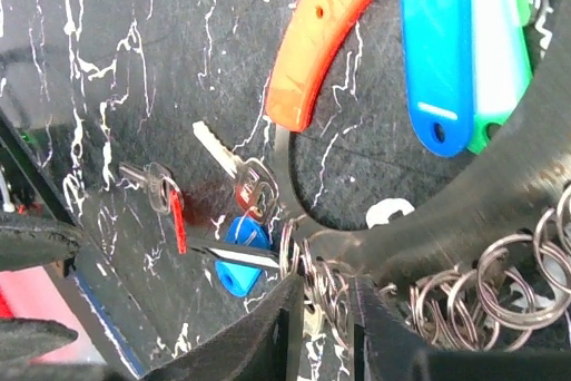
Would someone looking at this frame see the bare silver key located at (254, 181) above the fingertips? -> yes
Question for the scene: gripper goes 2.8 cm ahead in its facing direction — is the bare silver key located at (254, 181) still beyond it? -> yes
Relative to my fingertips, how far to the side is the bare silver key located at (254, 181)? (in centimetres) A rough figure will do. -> 3 to the left
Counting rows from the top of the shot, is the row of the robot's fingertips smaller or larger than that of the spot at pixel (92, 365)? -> smaller
